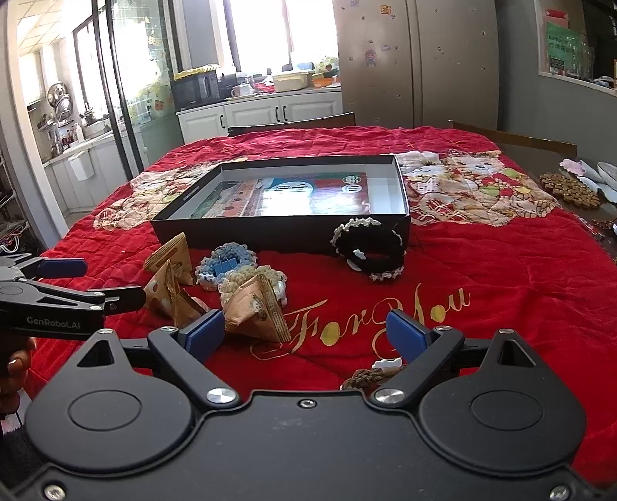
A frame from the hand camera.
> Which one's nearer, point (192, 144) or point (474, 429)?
point (474, 429)
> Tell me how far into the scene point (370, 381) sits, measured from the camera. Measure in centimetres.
approximately 17.2 centimeters
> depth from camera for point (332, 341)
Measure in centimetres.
approximately 21.7 centimeters
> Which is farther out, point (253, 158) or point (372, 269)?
point (253, 158)
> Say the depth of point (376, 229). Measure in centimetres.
approximately 26.7 centimeters
